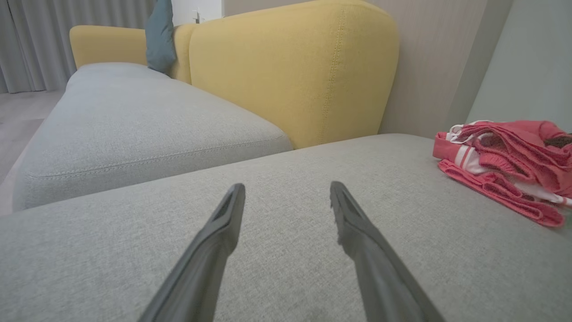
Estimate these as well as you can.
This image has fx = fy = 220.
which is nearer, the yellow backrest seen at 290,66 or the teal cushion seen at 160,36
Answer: I'd say the yellow backrest.
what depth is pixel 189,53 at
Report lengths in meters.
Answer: Roughly 1.260 meters from the viewpoint.
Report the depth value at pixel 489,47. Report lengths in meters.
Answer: Its depth is about 0.615 meters.
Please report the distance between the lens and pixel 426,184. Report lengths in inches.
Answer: 11.1 inches from the camera.
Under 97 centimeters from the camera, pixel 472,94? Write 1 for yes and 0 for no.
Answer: 1
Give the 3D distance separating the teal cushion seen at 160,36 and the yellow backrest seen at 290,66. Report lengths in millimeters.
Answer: Roughly 1263 millimeters in a straight line.
